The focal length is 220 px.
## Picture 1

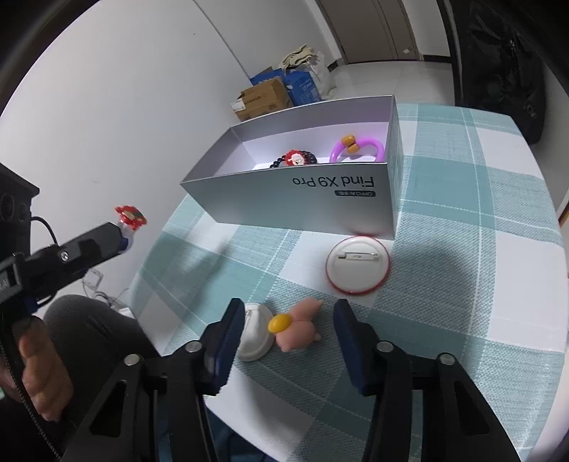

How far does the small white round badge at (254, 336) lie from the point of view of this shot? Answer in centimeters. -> 13.4 centimetres
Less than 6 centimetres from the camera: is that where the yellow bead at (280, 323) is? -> no
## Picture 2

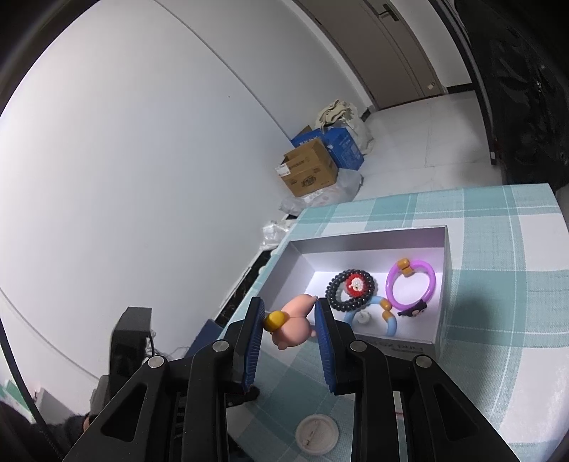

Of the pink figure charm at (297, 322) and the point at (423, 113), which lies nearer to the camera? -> the pink figure charm at (297, 322)
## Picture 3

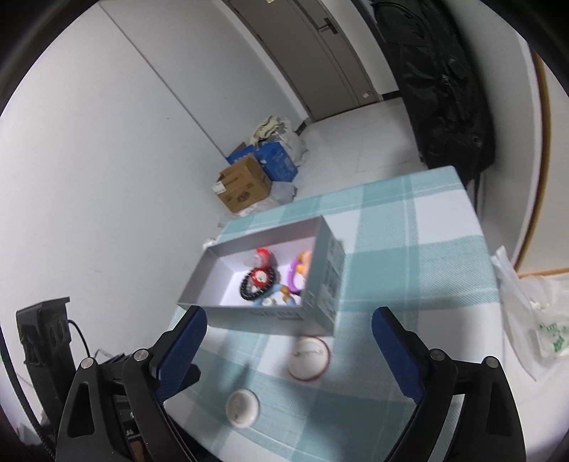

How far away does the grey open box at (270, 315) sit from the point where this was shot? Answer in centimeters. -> 16.9 centimetres
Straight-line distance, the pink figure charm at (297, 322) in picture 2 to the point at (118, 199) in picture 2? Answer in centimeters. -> 95.5 centimetres
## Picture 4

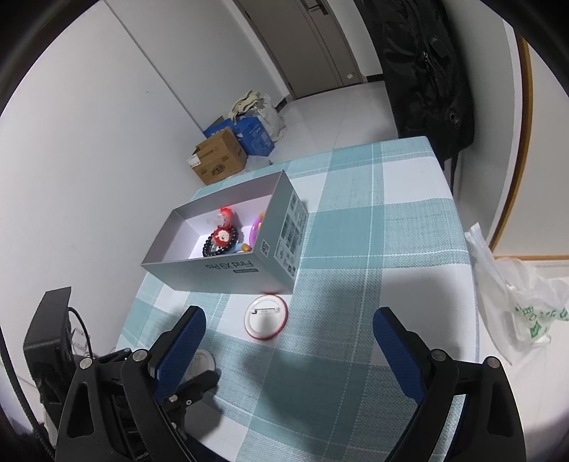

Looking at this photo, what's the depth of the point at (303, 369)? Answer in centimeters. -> 13.8 centimetres
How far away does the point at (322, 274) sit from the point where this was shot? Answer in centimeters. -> 18.1 centimetres
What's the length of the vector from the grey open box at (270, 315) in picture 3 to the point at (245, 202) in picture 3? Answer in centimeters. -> 108.0 centimetres
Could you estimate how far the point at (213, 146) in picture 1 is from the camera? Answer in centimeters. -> 20.3 centimetres
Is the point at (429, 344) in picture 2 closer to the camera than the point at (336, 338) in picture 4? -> yes
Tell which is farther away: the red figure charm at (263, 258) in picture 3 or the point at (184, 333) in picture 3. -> the red figure charm at (263, 258) in picture 3
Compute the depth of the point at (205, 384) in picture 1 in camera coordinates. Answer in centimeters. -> 6.2 centimetres
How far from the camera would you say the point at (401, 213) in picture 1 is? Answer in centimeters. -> 14.0 centimetres
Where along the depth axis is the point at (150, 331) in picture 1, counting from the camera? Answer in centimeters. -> 18.2 centimetres
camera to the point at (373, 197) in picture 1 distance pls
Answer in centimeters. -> 10.8 centimetres
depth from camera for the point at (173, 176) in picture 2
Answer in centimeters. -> 84.9 centimetres
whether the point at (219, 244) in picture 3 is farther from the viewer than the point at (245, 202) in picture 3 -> no
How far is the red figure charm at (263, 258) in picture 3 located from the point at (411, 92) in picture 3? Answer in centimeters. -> 37.6 centimetres
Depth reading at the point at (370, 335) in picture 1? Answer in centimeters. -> 8.2 centimetres
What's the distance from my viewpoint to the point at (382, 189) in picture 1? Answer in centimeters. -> 10.0 centimetres
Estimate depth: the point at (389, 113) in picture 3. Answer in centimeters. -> 145.8 centimetres
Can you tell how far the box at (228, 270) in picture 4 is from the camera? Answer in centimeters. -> 16.9 centimetres
